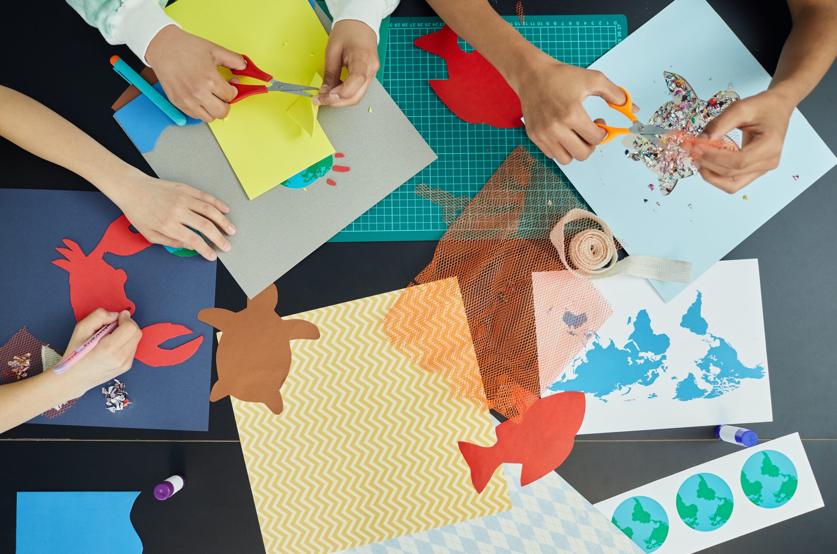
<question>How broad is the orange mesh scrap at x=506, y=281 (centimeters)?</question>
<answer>Best guess: 21.5 centimeters.</answer>
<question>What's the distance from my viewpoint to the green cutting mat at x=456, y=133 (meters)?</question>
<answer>0.752 meters, roughly.</answer>
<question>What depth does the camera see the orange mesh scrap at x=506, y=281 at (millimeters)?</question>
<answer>Around 738 millimeters.</answer>
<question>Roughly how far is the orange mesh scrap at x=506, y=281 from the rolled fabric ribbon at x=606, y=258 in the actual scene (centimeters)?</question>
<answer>12.2 centimeters or so.</answer>
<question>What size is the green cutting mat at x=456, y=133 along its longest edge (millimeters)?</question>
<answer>422 millimeters or so.</answer>
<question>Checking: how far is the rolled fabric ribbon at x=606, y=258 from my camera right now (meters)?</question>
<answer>Roughly 0.717 meters from the viewpoint.</answer>
